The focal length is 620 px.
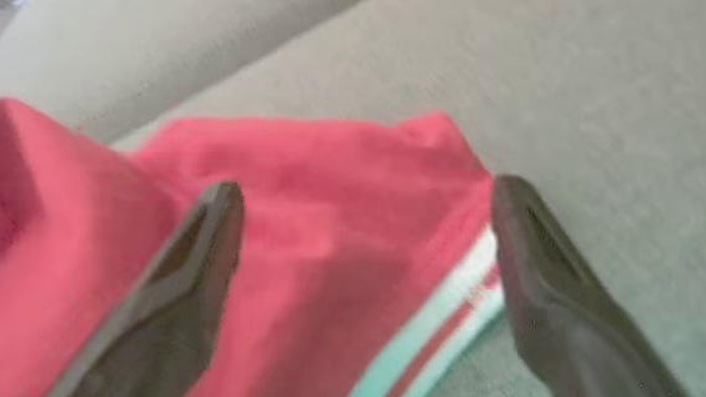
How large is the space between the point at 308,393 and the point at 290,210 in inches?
1.81

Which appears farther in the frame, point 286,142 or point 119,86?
point 119,86

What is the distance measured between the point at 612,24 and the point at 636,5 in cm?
1.3

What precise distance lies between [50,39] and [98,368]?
68.1 centimetres

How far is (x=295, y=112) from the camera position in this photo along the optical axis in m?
0.28

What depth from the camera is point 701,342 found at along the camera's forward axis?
13.2cm

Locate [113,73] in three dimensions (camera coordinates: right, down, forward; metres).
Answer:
(-0.215, -0.113, 0.546)

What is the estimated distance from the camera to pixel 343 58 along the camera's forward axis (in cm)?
29.8

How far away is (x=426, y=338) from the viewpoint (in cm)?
15.2

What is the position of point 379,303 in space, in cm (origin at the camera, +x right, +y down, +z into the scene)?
(0.6, 2.6, 15.5)

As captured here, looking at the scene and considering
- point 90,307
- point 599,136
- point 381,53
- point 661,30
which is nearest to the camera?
point 90,307

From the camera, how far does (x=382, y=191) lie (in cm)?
16.3

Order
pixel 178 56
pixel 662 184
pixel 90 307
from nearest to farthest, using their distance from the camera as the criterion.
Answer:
pixel 90 307 → pixel 662 184 → pixel 178 56

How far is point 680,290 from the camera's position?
141mm

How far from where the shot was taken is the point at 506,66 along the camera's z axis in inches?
8.95

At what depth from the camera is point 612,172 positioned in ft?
0.56

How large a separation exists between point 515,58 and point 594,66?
33 millimetres

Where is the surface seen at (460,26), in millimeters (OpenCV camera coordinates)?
(47, -76, 266)

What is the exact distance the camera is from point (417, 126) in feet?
0.56

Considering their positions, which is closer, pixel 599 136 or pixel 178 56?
pixel 599 136

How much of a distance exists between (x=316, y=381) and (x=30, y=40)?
2.297 ft

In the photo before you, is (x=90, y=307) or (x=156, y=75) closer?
(x=90, y=307)
